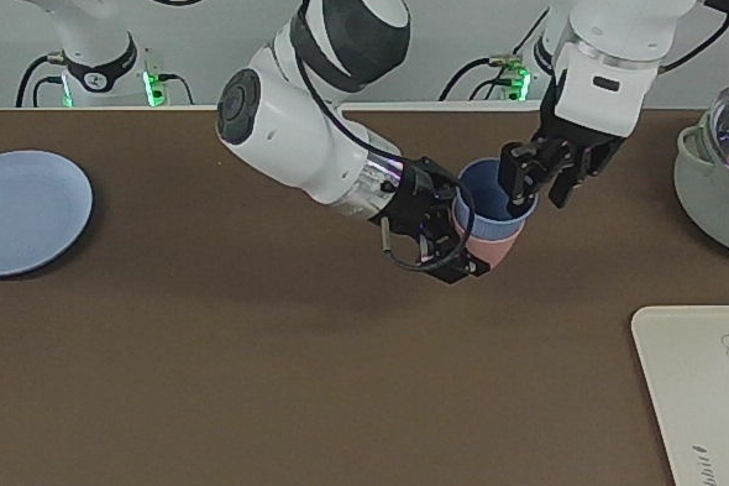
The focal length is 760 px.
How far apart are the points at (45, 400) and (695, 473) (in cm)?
79.0
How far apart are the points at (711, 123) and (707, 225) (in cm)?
14.4
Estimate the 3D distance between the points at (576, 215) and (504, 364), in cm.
28.2
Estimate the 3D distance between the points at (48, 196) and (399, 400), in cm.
59.7
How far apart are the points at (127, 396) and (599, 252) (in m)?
0.67
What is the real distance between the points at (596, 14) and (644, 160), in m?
0.64
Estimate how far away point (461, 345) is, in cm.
99.5
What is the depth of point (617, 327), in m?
1.01
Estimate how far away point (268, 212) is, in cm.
112.1
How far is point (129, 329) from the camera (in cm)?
100.0
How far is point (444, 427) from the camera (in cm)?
92.8
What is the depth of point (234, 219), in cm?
111.1
